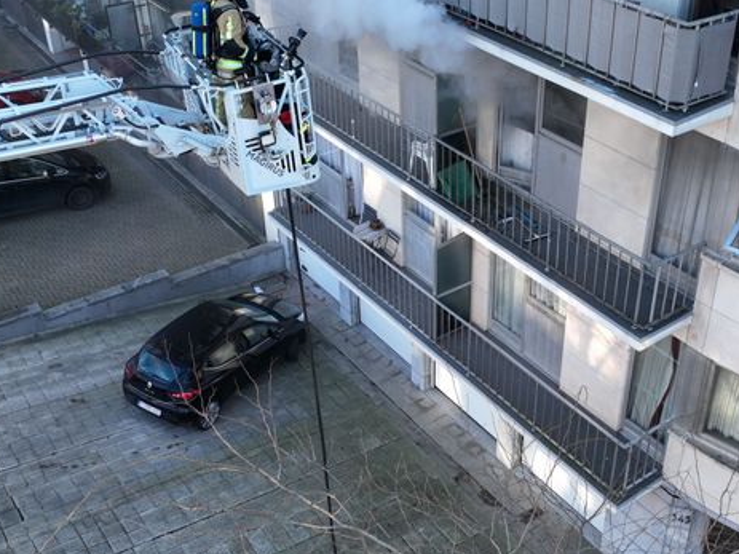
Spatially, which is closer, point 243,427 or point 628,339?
point 628,339

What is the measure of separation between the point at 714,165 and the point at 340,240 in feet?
23.7

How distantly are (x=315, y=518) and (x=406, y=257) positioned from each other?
14.2ft

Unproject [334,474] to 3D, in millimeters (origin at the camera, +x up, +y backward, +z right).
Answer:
(-3193, -14894, -549)

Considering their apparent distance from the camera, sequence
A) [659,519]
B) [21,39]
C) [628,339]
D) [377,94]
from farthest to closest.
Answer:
[21,39] > [377,94] > [659,519] > [628,339]

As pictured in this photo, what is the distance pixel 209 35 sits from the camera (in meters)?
9.10

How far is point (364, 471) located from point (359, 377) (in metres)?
2.39

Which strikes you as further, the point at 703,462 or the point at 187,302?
the point at 187,302

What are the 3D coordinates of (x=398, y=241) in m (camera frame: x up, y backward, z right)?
(0.58, -15.29, 0.49)

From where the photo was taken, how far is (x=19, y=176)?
2059cm

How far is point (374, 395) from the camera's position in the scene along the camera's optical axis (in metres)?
16.4

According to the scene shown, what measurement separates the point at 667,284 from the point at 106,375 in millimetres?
10827

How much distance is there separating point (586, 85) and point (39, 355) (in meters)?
12.3

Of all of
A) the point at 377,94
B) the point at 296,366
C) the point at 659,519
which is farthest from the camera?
the point at 296,366

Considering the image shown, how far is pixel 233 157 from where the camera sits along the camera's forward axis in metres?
10.2

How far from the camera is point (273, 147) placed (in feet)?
32.7

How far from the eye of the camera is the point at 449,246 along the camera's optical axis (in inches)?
525

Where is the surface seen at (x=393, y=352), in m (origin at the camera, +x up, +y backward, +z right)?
(-1.40, -17.11, 0.46)

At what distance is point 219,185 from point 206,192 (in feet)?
1.83

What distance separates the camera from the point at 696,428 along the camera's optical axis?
10.5 metres

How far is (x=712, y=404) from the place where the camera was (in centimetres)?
1036

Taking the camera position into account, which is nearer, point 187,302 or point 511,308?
point 511,308

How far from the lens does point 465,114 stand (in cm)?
1264
